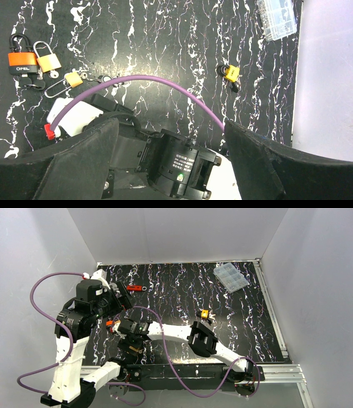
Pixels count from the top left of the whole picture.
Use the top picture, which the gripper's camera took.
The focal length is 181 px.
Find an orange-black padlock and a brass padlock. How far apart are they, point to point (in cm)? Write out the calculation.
Orange-black padlock: pixel (18, 62), depth ≈ 34.9 cm
Brass padlock: pixel (48, 61), depth ≈ 37.8 cm
Offset in the image plane ≈ 3.8 cm
Depth offset = 37.8 - 34.9 = 2.9 cm
Straight-line distance = √(offset in the image plane² + depth offset²) = √(3.8² + 2.9²) = 4.8 cm
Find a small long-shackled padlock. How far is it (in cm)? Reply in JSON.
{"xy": [72, 79], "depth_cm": 39.9}
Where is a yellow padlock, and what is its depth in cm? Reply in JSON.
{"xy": [232, 73], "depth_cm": 58.1}
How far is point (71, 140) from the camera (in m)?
0.098
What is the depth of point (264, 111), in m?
0.693
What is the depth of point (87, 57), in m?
0.421
